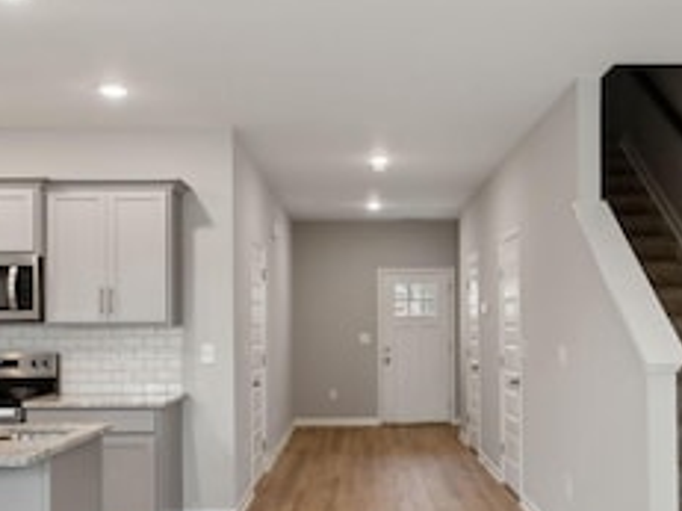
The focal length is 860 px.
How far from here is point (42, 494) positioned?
10.6 feet

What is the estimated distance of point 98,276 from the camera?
5.54 meters

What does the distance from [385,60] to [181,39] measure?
1.02 meters

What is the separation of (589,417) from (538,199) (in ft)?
5.84

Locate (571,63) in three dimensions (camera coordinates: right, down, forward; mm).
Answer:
(1191, -971, 4507)

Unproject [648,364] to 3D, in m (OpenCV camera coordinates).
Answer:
(1.29, 0.47, 3.55)

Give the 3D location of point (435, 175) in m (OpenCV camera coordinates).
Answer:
(0.86, -0.69, 7.78)

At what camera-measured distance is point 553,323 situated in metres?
5.22

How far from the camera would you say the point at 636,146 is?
6952mm

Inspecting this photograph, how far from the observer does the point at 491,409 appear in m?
7.68

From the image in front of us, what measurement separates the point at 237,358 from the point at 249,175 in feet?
5.05

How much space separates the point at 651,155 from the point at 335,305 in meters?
5.14

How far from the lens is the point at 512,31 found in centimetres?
402

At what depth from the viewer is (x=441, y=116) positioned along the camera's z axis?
222 inches

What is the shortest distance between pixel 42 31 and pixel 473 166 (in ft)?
13.7

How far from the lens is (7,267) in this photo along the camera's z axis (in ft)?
17.9

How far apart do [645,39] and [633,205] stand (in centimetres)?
263

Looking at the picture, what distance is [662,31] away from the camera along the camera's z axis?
4.03 meters
